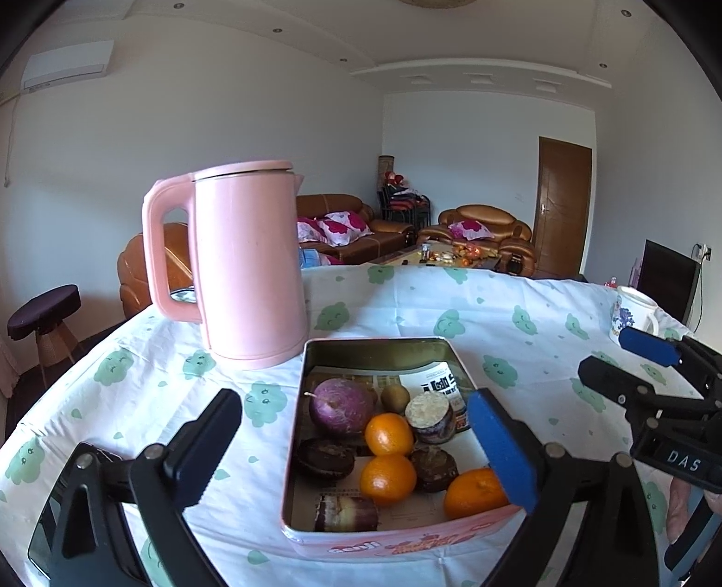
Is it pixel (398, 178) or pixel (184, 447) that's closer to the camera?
Pixel (184, 447).
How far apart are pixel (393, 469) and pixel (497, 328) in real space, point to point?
Around 32.6 cm.
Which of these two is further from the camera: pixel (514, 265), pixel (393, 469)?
Pixel (514, 265).
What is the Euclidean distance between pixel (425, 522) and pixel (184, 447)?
Around 16.7 cm.
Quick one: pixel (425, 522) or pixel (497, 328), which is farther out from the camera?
Pixel (497, 328).
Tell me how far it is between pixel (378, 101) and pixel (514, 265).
Around 342.5 cm.
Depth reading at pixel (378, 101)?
Around 400.4 cm.
